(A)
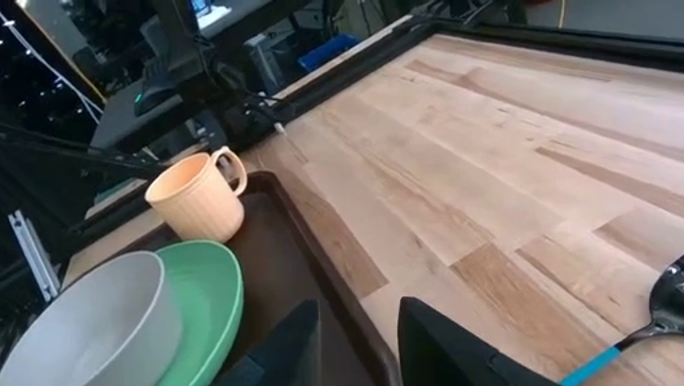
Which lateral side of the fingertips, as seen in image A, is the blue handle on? right
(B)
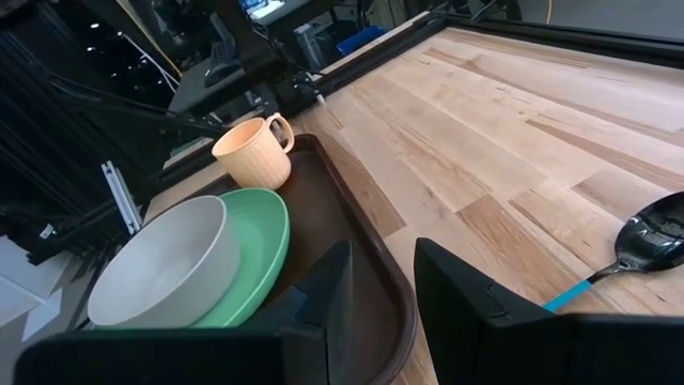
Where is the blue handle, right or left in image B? right
